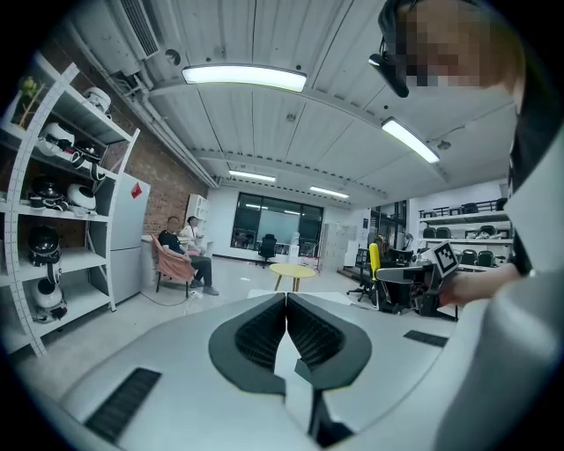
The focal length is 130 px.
* **depth reading for the surface at <263, 158> (m):** 3.08
* **distance camera to the surface at <276, 250> (m):** 4.87
* **distance from the surface at <263, 158> to the surface at <307, 196> (m):** 2.51
* **the surface at <307, 196> minus the surface at <330, 170> depth (m):** 1.88
* **the surface at <210, 188> distance from lens (m):** 4.55
* **depth at the surface at <285, 287> (m):** 2.87
